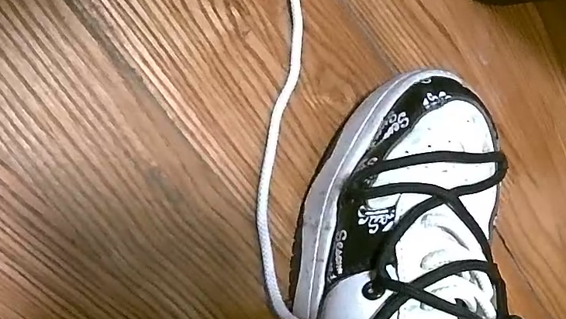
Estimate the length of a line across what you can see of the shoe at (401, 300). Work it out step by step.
Real size ≈ 9.6 cm
Opposite edges: (291, 290), (507, 311)
Apparent size = √((507 − 291)² + (311 − 290)²) = 217 px
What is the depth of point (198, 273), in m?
0.242
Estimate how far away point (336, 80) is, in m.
0.297
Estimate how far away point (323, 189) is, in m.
0.265
